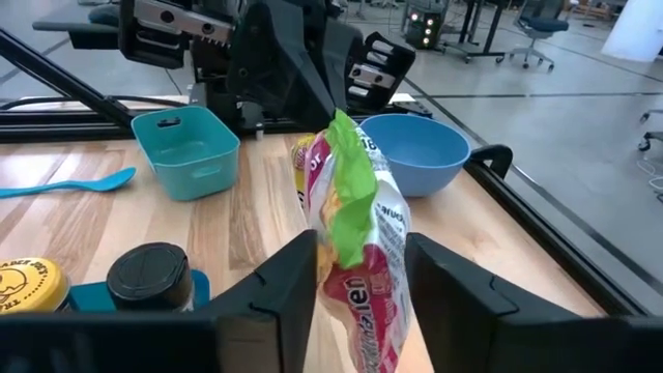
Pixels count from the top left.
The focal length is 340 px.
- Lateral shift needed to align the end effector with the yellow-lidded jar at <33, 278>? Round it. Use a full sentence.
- Seen from the wrist camera, the yellow-lidded jar at <33, 278> is offset from the fingertips by 17 centimetres left.
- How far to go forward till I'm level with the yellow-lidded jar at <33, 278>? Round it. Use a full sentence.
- Projected onto the approach axis, the distance from the fingertips to the yellow-lidded jar at <33, 278> comes to 6 centimetres.
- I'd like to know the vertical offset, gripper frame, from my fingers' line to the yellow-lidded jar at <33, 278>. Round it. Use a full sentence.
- The TCP, moving up or down in the tool frame to center on the yellow-lidded jar at <33, 278>, needs to go 5 centimetres down.
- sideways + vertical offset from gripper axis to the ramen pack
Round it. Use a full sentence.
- Lining the jaws up with the ramen pack requires a translation of 0 centimetres left and 1 centimetre up.
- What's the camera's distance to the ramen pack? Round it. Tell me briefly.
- The depth of the ramen pack is 11 centimetres.
